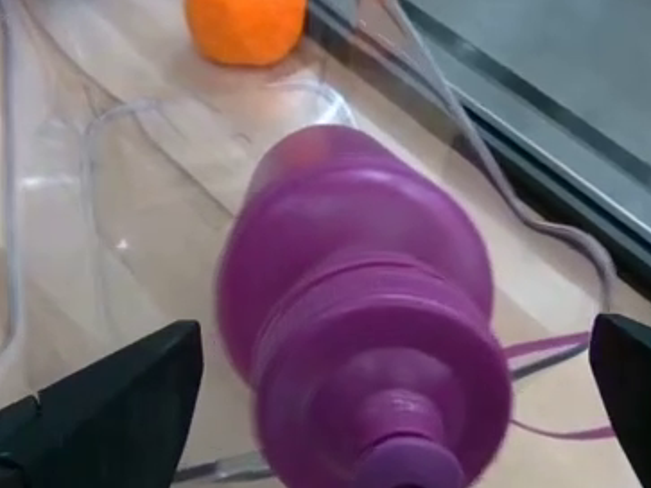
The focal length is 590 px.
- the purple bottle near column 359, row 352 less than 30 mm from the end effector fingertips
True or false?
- True
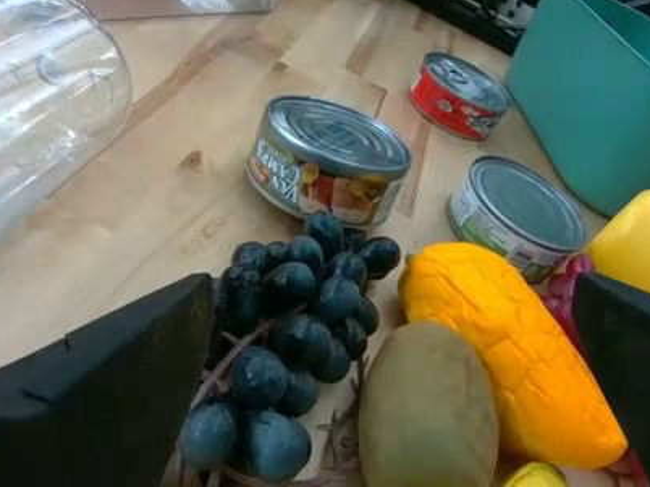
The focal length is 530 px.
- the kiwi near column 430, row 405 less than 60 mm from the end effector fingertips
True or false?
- False
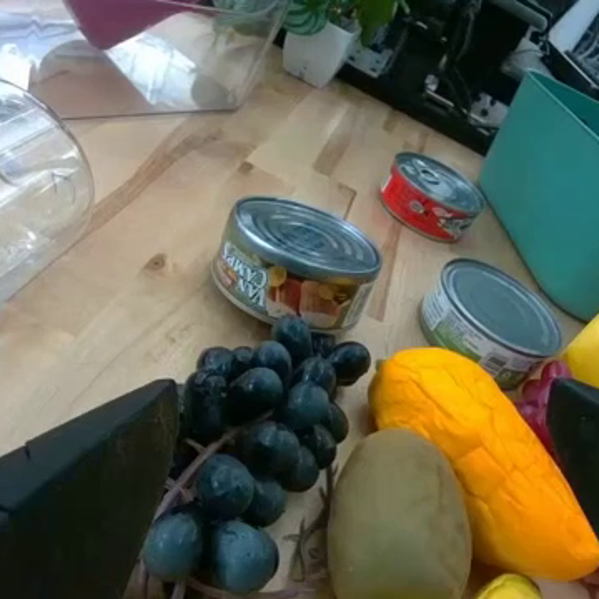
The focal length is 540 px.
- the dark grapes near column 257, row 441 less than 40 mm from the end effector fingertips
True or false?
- False
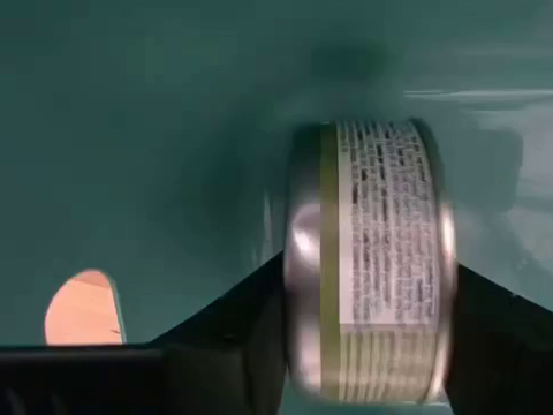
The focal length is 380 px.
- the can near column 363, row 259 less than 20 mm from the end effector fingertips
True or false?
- False
